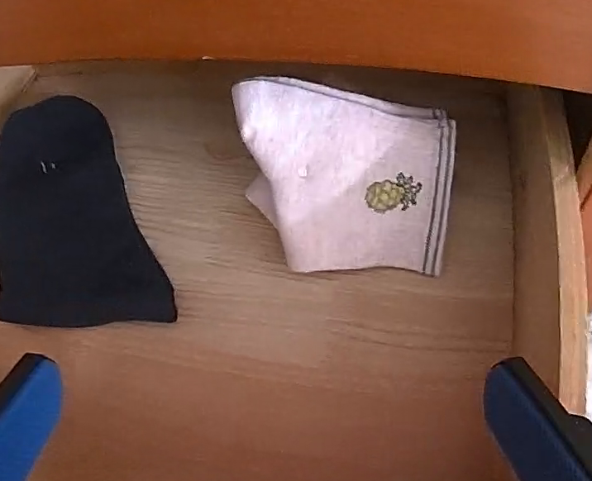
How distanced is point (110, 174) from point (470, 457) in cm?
22.9

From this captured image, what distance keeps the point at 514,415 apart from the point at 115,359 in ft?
0.61

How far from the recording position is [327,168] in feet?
0.71

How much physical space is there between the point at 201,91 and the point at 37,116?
106 millimetres

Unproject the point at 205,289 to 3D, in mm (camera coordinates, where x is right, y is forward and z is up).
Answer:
(-43, 241, -24)

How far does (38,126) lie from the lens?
279 mm

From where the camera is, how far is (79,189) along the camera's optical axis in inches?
10.21

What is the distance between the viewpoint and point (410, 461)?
191 mm

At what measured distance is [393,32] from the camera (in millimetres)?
146

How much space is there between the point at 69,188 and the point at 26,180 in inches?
1.38

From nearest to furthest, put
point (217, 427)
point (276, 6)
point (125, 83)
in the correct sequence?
1. point (276, 6)
2. point (217, 427)
3. point (125, 83)

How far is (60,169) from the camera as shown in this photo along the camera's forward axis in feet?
0.89

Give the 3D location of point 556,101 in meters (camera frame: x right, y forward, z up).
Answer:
(0.114, 0.194, 0.059)

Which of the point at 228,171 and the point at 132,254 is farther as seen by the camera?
the point at 228,171

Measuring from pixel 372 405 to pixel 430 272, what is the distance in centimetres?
6.6

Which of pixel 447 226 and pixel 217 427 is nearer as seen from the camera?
pixel 217 427

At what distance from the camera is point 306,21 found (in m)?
0.15

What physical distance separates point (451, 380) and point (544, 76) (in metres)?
0.13

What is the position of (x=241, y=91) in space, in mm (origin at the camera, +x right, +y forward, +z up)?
(-24, 212, 64)

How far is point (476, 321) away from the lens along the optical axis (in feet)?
0.71

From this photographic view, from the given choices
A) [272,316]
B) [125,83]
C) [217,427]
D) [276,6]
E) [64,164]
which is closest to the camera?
[276,6]

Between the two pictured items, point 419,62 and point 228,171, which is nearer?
point 419,62

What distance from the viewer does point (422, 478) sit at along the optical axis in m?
0.19
